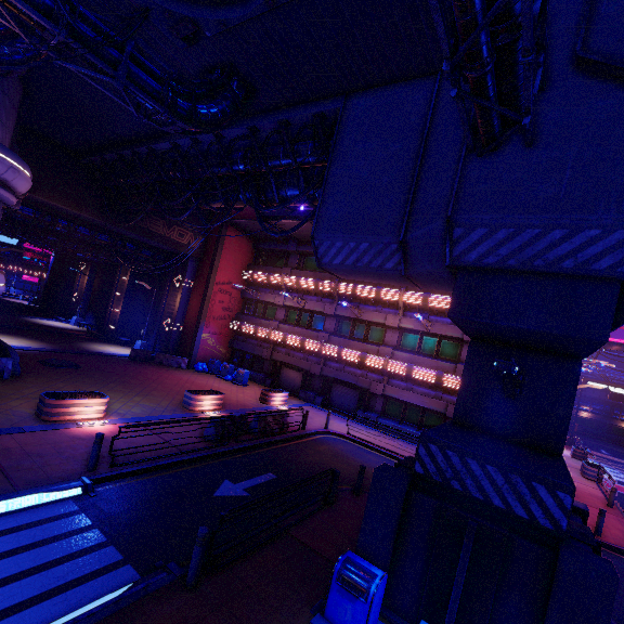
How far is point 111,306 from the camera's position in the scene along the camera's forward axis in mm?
34752

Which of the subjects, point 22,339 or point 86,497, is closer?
point 86,497

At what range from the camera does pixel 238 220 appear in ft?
90.4

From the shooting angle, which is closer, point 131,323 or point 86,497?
point 86,497

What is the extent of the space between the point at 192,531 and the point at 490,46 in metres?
11.0

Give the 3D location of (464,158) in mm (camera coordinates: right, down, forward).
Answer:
(3074, -3100, 7275)

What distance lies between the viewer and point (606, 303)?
21.0 feet

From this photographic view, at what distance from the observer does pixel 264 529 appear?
26.9 ft

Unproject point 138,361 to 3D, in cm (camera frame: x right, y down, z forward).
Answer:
(-1353, 386, 2628)

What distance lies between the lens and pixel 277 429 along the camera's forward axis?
17.1 metres

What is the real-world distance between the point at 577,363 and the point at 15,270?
76.7 m

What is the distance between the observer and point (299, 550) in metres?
8.26

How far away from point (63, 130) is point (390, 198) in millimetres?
18853

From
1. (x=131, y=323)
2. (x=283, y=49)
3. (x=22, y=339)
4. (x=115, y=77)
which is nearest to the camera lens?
(x=115, y=77)

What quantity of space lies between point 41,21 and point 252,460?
44.9ft

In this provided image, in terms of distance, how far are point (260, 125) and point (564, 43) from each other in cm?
933

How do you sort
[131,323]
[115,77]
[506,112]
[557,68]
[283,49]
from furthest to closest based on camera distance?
[131,323], [283,49], [115,77], [557,68], [506,112]

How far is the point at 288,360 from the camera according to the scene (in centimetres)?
2786

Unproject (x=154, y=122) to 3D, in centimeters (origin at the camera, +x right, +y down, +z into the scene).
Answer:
(-456, -543, 1000)

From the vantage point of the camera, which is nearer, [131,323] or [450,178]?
[450,178]

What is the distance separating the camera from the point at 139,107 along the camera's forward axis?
31.5 feet

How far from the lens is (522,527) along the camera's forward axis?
6323 mm

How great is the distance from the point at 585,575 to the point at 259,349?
25.8 m
